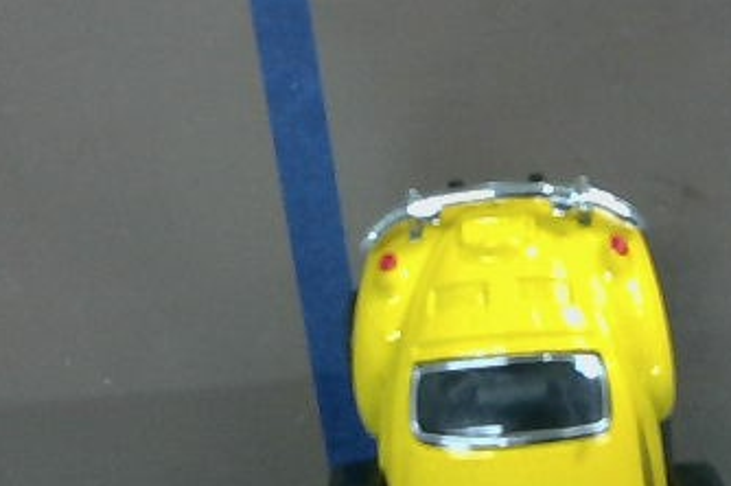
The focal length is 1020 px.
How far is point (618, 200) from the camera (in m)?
0.17
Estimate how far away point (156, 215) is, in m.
0.18
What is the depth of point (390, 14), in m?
0.17
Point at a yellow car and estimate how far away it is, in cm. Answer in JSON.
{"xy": [515, 379], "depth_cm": 14.1}
